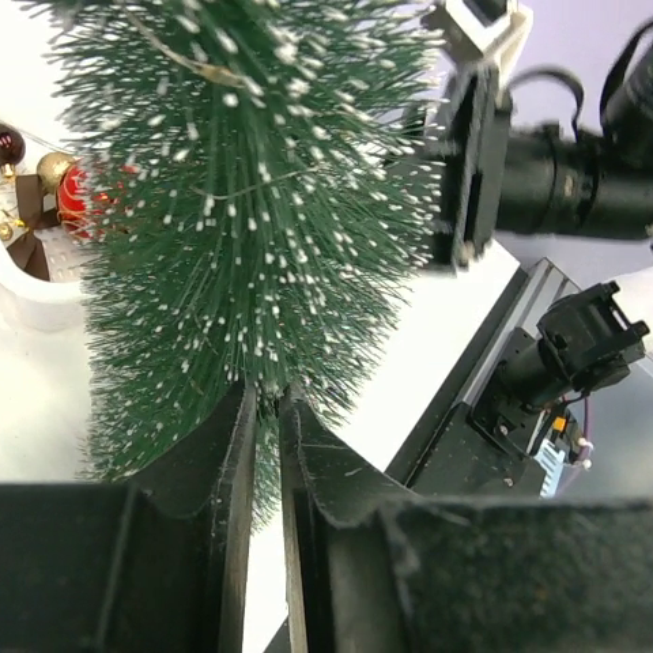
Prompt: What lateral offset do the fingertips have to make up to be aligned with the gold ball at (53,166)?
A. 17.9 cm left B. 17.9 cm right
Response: A. 17.9 cm left

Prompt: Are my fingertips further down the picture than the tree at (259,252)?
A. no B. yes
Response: B. yes

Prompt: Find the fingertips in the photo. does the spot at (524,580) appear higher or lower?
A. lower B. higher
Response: A. lower

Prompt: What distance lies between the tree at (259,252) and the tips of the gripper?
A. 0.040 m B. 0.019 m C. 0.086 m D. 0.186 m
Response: A. 0.040 m

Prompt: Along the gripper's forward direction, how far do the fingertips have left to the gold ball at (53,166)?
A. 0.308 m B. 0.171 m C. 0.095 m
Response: A. 0.308 m

